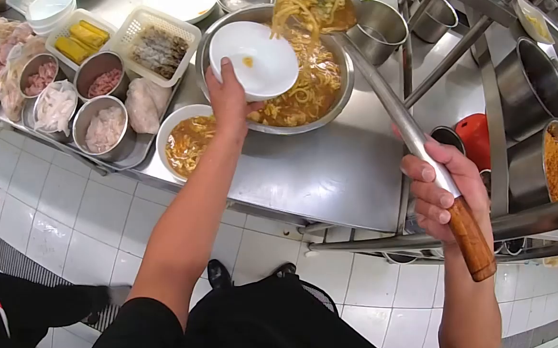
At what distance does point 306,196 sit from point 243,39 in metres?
0.369

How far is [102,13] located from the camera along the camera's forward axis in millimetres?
719

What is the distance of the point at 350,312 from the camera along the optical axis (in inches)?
55.60

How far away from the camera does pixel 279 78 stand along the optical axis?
0.537 m

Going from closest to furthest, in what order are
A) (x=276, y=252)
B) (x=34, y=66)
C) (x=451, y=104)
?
(x=34, y=66), (x=451, y=104), (x=276, y=252)

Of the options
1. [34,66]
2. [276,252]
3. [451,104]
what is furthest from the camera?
[276,252]

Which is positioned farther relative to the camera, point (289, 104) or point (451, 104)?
point (451, 104)

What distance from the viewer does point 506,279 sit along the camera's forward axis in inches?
63.93

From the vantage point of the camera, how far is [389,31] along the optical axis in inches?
30.10

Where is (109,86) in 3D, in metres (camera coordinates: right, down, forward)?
(-0.432, -0.209, 0.631)

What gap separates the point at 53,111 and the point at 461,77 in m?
1.259

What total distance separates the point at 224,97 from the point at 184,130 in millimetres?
227

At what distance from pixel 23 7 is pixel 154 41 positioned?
68.9cm

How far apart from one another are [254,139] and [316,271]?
1009mm

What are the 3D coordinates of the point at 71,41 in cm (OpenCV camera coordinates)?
(-60.2, -35.9, 62.3)

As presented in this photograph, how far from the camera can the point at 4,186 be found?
50.44 inches

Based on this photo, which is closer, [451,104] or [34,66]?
[34,66]

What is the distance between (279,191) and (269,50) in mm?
311

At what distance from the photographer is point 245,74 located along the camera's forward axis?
21.55 inches

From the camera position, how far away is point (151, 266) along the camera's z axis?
1.098 ft

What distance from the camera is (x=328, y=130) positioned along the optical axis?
0.705 m

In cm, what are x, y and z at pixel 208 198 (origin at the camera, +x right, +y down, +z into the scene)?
(-9.8, 3.6, 40.0)
